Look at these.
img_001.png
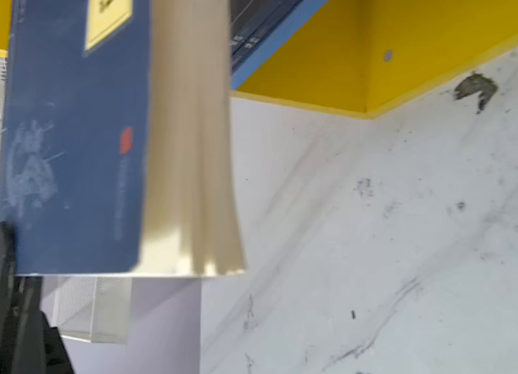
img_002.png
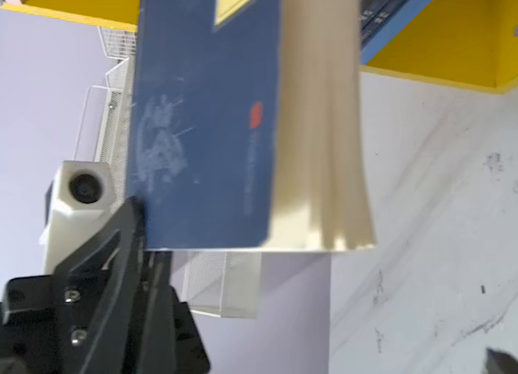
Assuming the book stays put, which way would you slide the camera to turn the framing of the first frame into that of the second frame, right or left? left
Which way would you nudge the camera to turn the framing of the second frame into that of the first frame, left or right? right
